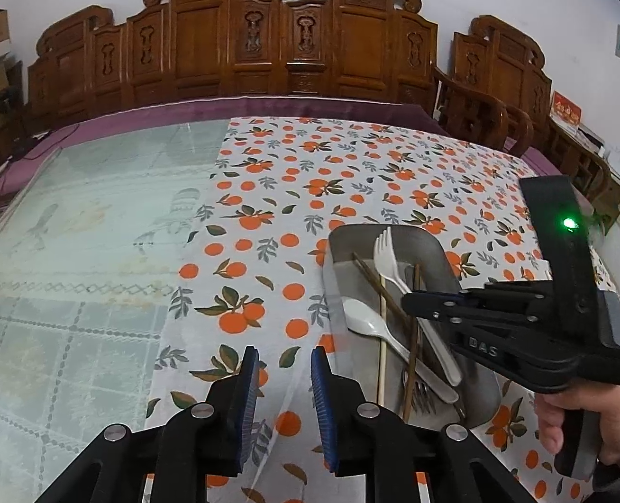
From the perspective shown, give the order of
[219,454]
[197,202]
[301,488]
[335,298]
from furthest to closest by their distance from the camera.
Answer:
1. [197,202]
2. [335,298]
3. [301,488]
4. [219,454]

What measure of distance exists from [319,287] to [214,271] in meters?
0.115

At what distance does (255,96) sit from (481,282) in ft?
3.735

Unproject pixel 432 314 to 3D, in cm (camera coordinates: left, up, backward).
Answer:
(-9.1, -4.4, -19.8)

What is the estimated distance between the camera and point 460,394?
0.225 metres

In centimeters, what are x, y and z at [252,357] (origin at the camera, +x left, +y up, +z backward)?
(2.3, -4.3, -11.2)

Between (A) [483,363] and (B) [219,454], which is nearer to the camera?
(B) [219,454]

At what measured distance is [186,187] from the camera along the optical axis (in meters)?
0.417

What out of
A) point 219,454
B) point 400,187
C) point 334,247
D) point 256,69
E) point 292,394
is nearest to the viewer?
point 219,454

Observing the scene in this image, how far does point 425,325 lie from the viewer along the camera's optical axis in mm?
240

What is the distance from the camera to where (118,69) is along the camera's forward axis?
958 millimetres

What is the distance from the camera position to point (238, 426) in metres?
0.072

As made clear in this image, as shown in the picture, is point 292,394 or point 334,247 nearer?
point 292,394

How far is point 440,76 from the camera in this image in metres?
1.020

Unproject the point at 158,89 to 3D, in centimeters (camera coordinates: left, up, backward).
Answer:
(66.5, 76.8, -105.2)

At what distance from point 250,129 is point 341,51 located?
82.7 cm

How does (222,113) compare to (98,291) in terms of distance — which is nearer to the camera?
(98,291)

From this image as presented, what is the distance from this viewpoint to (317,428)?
0.202 m

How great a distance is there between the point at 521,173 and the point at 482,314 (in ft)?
2.340

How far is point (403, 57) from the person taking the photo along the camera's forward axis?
1.064 m

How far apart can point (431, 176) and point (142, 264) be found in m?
0.492

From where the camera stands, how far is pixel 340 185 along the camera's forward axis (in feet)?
1.438

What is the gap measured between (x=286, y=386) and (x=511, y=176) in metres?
0.709
